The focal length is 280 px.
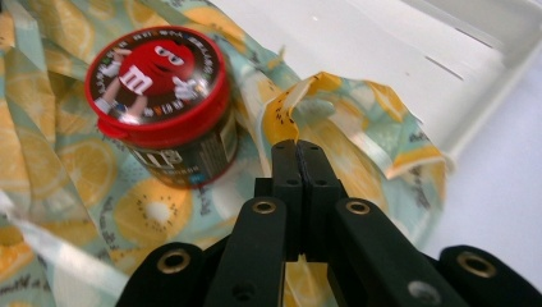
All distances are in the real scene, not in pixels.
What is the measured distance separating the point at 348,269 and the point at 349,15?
25.5cm

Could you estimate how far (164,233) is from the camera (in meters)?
0.164

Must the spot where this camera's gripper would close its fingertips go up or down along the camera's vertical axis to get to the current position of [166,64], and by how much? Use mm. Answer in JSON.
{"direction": "up", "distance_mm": 47}

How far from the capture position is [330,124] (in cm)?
14.5

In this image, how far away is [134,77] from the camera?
12.3 centimetres

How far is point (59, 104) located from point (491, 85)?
33.3 centimetres

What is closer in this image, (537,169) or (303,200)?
(303,200)

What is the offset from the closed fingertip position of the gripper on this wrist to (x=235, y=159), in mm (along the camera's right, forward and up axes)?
(-32, 76, 3)

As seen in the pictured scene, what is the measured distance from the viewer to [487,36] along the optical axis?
24.7 centimetres

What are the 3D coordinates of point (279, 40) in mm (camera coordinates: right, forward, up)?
(8, 243, 99)

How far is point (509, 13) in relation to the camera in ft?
0.755

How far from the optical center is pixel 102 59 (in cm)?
13.0

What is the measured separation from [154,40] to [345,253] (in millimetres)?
128

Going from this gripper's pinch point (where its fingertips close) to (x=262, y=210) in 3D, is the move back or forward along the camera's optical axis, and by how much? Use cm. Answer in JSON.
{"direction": "back", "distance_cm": 4.0}

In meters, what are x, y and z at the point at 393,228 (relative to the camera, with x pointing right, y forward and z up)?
(0.029, 0.065, -0.017)

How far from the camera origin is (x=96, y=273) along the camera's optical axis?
11.5 centimetres

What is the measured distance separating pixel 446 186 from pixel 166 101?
0.181 metres

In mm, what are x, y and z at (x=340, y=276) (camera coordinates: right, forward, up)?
(18, 71, -31)

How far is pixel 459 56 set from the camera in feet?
0.780

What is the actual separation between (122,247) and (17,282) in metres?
0.047

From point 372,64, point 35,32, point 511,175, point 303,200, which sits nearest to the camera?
point 303,200

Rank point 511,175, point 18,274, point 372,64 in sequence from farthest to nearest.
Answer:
point 372,64, point 511,175, point 18,274

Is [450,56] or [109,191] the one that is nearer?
[109,191]

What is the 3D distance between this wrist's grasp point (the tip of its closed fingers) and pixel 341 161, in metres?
0.039

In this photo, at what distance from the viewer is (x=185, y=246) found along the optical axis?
0.062 meters

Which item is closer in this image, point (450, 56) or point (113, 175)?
point (113, 175)

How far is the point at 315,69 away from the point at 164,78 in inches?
5.46
